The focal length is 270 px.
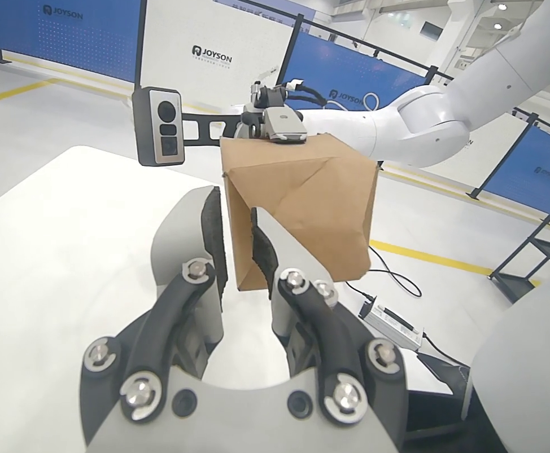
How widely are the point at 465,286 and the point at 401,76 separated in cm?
212.5

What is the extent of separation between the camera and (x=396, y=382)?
0.071 m

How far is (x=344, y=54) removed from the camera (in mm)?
2606

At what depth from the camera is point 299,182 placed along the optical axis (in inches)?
6.16

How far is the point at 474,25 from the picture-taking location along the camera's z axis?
13.207 ft

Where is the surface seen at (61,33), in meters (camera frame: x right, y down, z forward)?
(-2.099, -1.918, 2.250)

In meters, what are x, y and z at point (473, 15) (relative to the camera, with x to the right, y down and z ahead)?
(2.986, -3.140, 3.924)

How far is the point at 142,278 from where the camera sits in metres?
0.369

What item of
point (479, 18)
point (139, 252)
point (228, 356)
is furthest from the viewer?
point (479, 18)

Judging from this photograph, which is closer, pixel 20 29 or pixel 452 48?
pixel 20 29

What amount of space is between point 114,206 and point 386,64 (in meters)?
3.089

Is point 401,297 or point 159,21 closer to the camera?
point 401,297

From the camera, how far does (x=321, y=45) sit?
2536mm

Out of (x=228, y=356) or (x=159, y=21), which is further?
(x=159, y=21)

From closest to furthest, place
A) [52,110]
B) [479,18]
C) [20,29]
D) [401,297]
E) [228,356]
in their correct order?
[228,356] → [401,297] → [52,110] → [20,29] → [479,18]

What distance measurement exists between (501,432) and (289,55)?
2.916 m

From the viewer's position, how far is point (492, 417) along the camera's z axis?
0.383 m

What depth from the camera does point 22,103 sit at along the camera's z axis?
5.895 feet

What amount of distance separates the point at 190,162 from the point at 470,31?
15.854ft

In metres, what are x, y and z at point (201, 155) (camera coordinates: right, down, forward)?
(-0.594, -0.575, 2.117)

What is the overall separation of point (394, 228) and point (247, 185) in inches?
89.51

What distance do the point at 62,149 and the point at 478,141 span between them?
422.2 centimetres

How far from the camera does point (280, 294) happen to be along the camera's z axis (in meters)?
0.089
